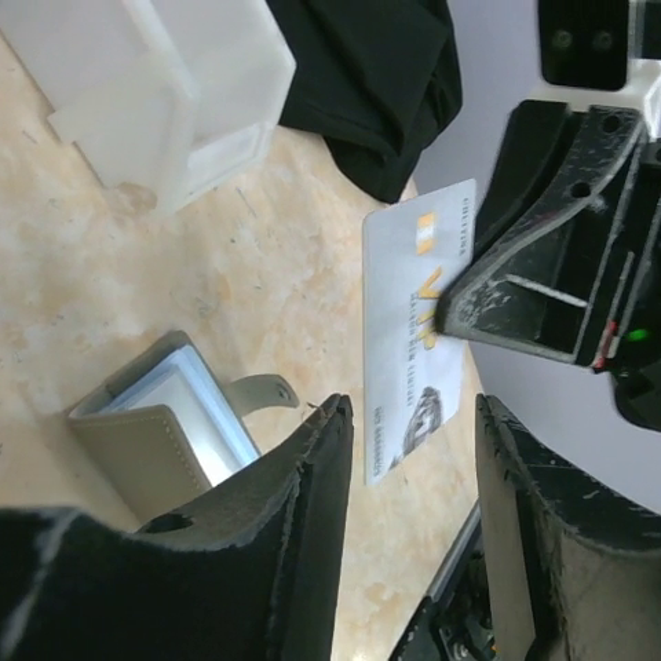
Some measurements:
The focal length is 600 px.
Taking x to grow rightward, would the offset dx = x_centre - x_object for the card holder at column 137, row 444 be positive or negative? positive
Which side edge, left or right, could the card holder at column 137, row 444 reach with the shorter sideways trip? left
